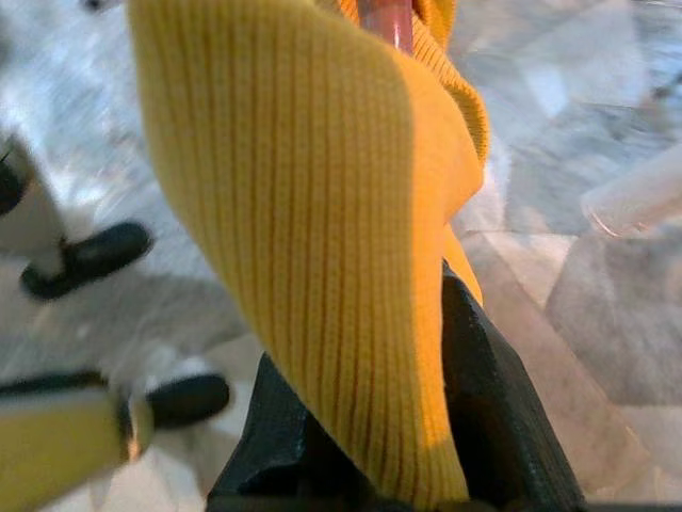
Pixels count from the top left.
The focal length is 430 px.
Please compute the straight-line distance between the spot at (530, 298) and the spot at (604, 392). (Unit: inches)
7.7 in.
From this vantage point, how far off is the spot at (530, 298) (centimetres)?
75.9 cm.
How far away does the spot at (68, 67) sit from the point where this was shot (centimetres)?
79.0 cm.
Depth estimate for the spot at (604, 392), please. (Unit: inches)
28.6 in.
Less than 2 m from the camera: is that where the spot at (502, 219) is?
Yes.
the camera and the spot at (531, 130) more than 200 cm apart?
No.
